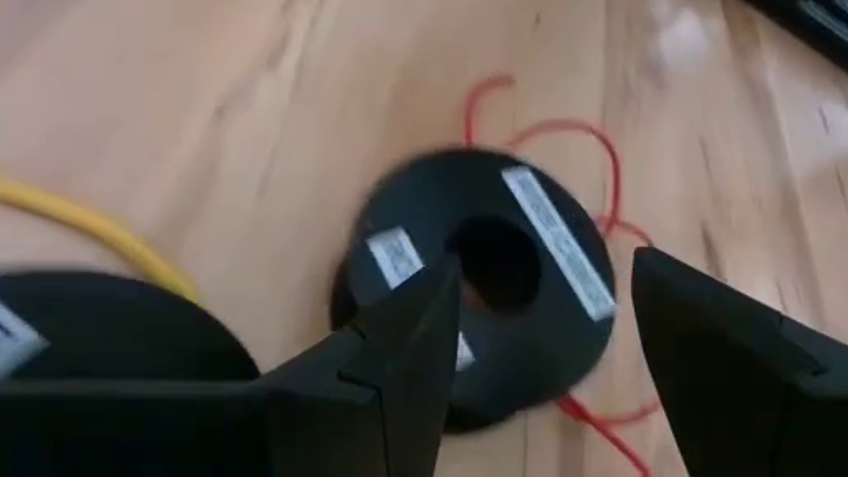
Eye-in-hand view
Lateral offset, tool tip to the black spool at <489, 270> (inches)?
left by 0.4 inches
How far in front of the tool tip does the black spool at <489, 270> sit along the approach axis, ignoring sideways offset (inches)?
1.2 inches
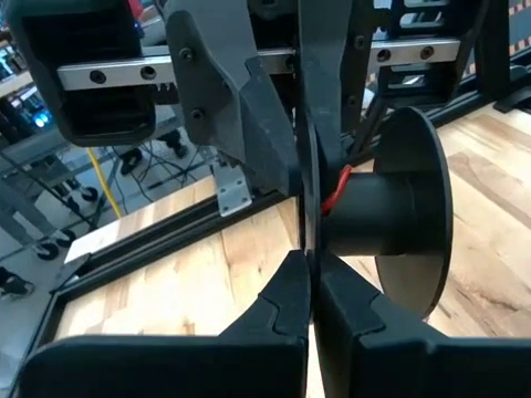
Lateral offset, tool tip to the spool at <392, 210> (inches)?
right by 1.1 inches
How far in front of the tool tip does the spool at <392, 210> sit along the approach axis, ignoring sideways offset (inches)?
0.6 inches
